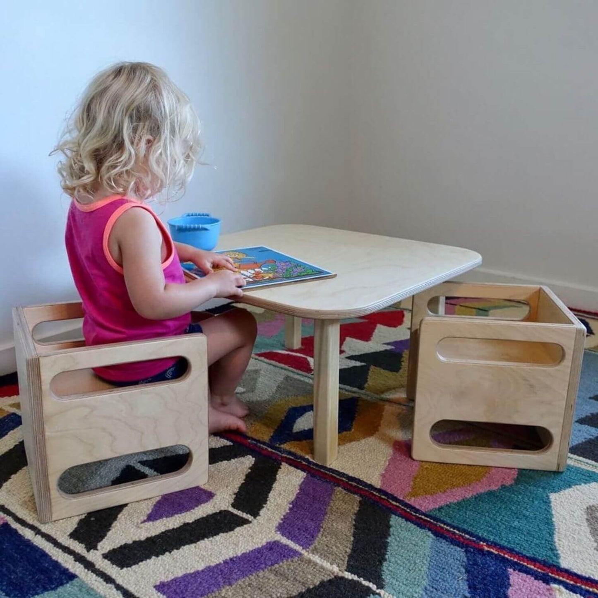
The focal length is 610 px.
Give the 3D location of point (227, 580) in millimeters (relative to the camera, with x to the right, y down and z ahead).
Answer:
(-93, 369, 802)

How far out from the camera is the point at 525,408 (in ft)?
3.43

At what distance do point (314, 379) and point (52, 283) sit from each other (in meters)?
0.78

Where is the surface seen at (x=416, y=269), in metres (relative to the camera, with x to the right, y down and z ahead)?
(0.22, -0.05, 1.13)

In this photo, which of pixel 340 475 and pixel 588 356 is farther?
pixel 588 356

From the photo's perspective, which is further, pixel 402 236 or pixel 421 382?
pixel 402 236

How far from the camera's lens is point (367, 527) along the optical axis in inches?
35.8

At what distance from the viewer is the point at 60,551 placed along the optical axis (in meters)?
0.85

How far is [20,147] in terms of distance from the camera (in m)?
1.35

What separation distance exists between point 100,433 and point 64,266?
702 millimetres

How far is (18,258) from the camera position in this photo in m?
1.39

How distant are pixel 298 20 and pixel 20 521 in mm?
1691

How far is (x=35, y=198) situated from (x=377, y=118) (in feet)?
4.26

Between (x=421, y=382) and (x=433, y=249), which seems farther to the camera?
(x=433, y=249)

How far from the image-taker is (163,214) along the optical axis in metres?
1.68

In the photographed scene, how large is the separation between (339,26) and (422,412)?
1.61m

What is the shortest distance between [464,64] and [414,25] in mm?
235

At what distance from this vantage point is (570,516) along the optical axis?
3.11 feet

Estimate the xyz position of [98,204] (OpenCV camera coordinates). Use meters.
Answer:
(-0.30, -0.14, 0.93)

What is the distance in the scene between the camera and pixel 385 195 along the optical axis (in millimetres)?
2283

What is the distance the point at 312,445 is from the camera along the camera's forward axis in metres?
1.12

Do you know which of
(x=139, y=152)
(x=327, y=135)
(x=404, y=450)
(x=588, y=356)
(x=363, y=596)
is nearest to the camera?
(x=363, y=596)

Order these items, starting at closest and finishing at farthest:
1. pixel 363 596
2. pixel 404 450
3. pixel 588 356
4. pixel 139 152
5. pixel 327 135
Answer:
1. pixel 363 596
2. pixel 139 152
3. pixel 404 450
4. pixel 588 356
5. pixel 327 135
